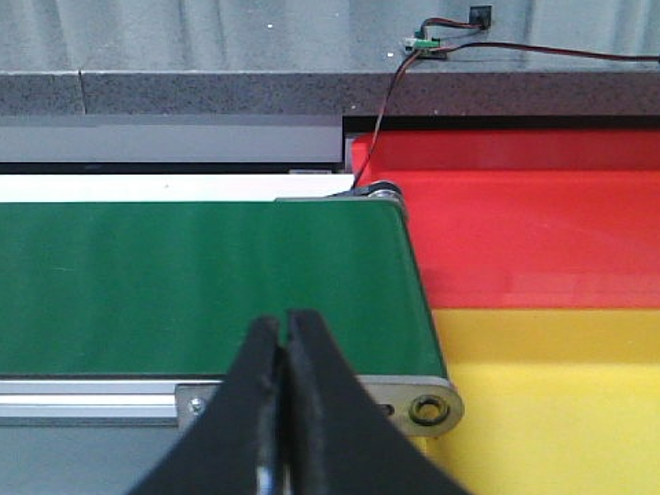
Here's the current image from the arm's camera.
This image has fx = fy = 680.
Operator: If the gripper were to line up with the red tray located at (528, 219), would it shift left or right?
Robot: right
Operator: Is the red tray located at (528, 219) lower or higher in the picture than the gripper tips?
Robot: higher
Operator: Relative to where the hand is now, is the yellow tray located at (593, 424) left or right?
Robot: right
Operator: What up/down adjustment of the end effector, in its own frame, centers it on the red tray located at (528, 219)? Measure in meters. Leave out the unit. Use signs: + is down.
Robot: 0.136
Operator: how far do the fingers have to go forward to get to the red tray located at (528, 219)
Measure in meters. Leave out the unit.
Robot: 0.376
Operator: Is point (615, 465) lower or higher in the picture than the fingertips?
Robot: lower
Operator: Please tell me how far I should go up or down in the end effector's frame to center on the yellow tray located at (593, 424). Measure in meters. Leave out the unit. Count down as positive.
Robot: 0.156
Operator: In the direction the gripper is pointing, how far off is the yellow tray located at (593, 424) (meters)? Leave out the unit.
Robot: 0.173
